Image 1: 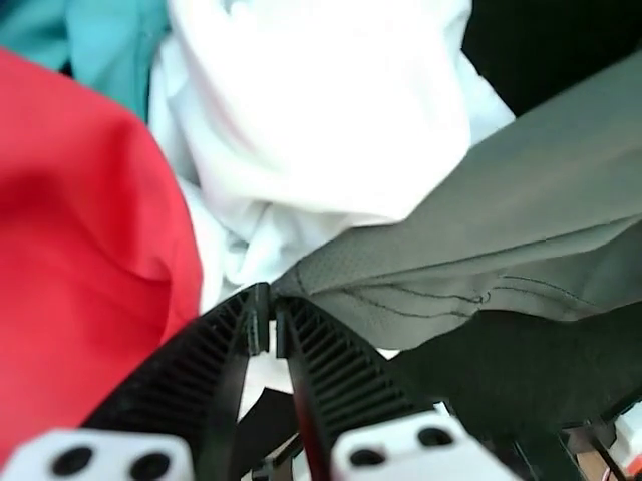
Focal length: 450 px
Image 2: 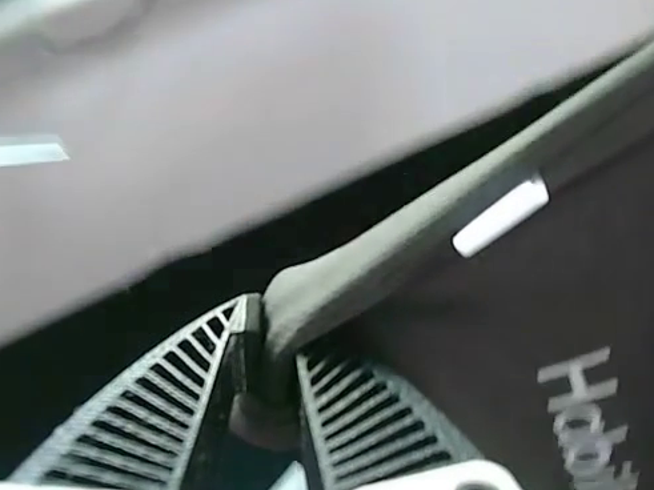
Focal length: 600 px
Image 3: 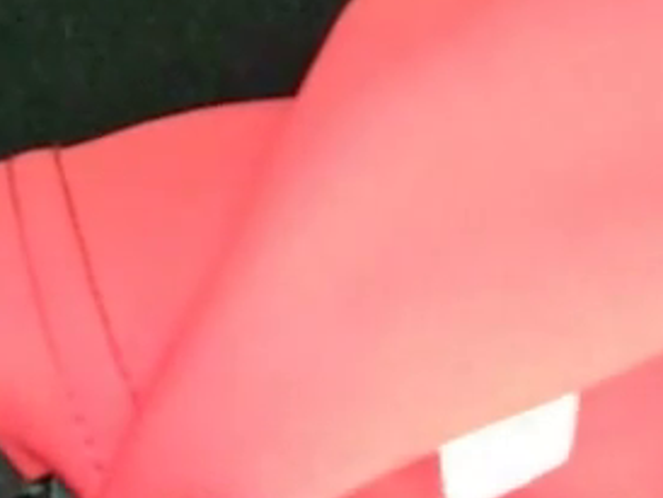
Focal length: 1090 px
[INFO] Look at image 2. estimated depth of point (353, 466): 3.5 inches
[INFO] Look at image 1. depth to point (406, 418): 3.3 inches
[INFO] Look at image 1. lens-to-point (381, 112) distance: 5.3 inches
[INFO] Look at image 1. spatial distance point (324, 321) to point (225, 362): 1.1 inches
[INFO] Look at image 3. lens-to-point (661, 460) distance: 7.1 inches
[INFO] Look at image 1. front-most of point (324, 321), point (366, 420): point (366, 420)
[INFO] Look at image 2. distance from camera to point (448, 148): 24.6 inches
